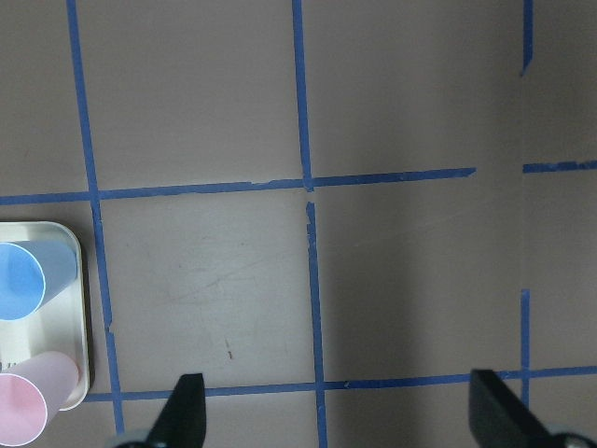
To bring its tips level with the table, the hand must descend 13.0 inches.
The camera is 19.0 inches above the table.
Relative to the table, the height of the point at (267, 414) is 0.0 inches.
